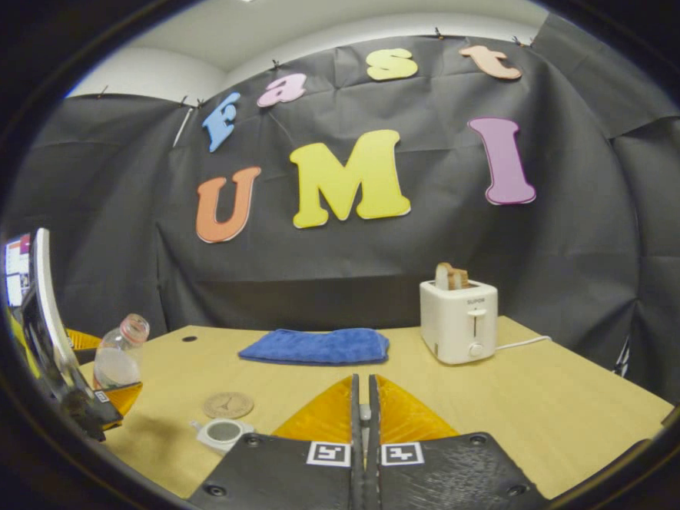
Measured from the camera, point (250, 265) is 88 cm away.
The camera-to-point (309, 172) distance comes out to 83 cm.
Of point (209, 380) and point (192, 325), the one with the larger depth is point (192, 325).
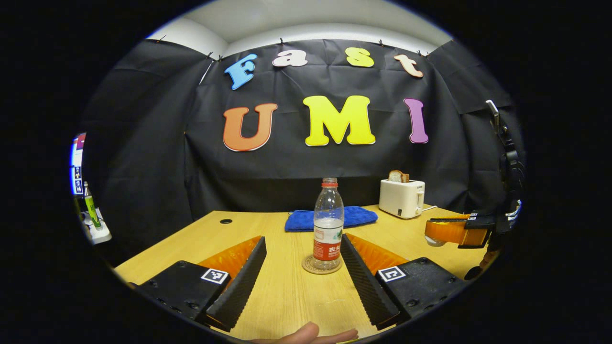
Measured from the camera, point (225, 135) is 66 cm away.
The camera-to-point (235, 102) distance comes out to 67 cm.
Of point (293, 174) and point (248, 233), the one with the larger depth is point (293, 174).
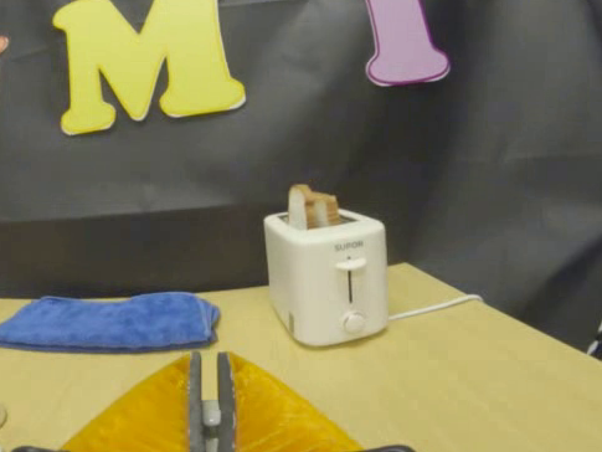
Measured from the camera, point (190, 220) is 73 cm away.
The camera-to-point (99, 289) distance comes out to 76 cm.
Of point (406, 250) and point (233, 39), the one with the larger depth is point (406, 250).
